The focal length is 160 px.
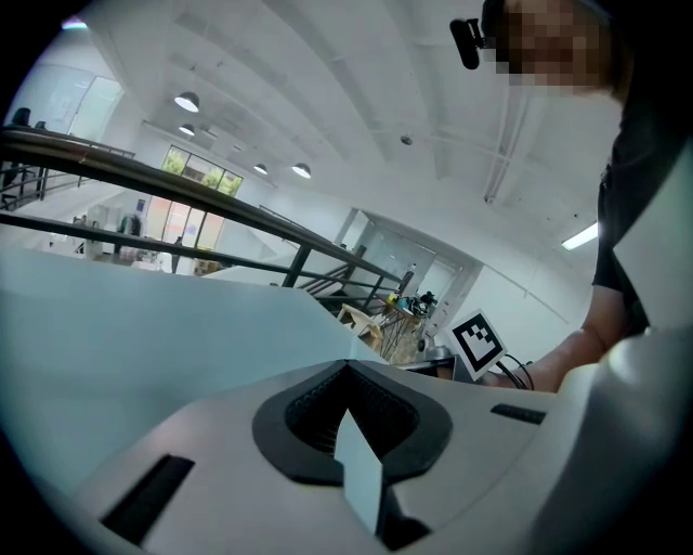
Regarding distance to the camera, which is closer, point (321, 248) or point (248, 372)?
point (248, 372)

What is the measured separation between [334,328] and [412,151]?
4183mm

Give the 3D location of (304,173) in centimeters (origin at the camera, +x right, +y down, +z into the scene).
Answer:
(-110.5, -279.2, 387.2)

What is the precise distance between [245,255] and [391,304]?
727.4 centimetres

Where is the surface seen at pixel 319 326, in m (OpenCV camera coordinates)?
(-0.102, 0.190, 0.617)

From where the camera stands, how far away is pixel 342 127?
3.203 meters

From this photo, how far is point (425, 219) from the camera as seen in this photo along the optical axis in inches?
133.39

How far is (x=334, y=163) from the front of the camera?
487.0 centimetres

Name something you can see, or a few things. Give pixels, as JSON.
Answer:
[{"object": "thin pale wall", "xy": [360, 478]}]

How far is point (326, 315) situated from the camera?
718 mm

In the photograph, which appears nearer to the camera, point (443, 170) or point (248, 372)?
point (248, 372)

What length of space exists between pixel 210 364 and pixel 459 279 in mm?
5323

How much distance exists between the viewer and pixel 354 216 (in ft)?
15.333

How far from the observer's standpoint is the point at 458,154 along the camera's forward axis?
2312 mm

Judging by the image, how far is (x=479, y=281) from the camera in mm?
2745

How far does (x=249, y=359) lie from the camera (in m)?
0.328

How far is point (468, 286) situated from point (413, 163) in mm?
3217

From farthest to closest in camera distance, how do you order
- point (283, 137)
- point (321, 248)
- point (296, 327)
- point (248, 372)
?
point (283, 137) → point (321, 248) → point (296, 327) → point (248, 372)
